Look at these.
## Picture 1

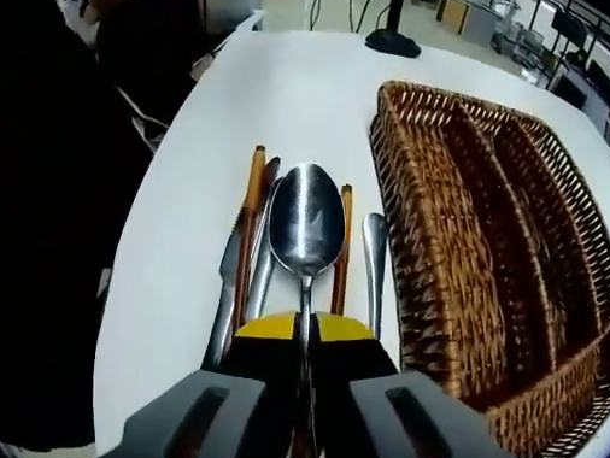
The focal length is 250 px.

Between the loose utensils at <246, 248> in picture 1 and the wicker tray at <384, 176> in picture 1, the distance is 11.3 cm.
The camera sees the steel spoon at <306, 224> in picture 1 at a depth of 13.9 cm.
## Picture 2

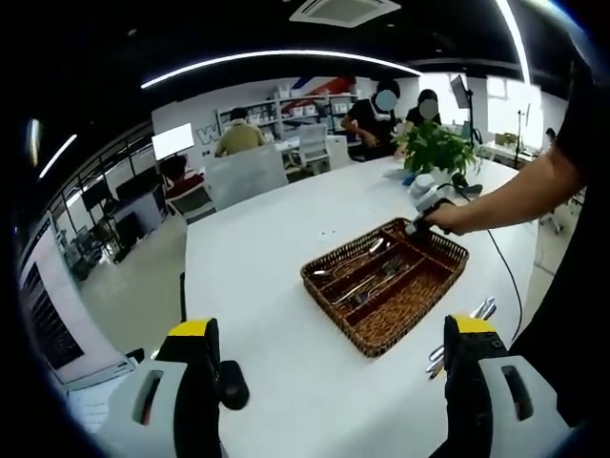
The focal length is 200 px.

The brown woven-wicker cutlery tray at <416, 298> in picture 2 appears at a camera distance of 38.6 cm.
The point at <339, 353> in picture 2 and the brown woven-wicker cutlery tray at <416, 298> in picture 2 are 19.9 cm apart.
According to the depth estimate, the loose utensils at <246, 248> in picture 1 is 16.2 cm from the camera.
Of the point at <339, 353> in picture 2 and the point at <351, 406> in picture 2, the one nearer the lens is the point at <351, 406> in picture 2.
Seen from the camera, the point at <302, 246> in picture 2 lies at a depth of 60.1 cm.
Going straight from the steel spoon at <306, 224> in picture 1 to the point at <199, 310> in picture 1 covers 8.7 cm.
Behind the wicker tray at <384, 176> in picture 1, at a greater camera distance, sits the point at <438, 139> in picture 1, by 3.8 cm.
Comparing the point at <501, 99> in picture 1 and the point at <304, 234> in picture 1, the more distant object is the point at <501, 99> in picture 1.
